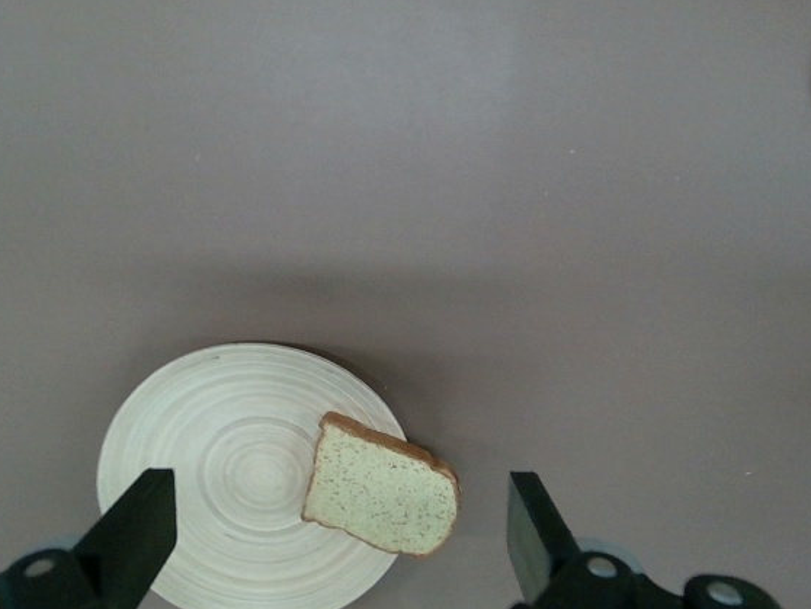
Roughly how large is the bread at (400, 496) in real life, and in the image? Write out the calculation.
Real size ~ 13.8 cm
Endpoints: (315, 464), (455, 518)
Size in pixels = sqrt((455 - 315)**2 + (518 - 464)**2) = 150 px
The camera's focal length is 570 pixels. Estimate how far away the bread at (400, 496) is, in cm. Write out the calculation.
Distance from the camera = focal length * real size / size in pixels = 570 * 13.8 / 150 = 52.4 cm
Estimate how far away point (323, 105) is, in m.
0.498
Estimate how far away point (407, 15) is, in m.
0.484
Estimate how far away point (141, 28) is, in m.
0.482
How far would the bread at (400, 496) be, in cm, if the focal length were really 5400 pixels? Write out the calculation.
Distance from the camera = focal length * real size / size in pixels = 5400 * 13.8 / 150 = 496.8 cm
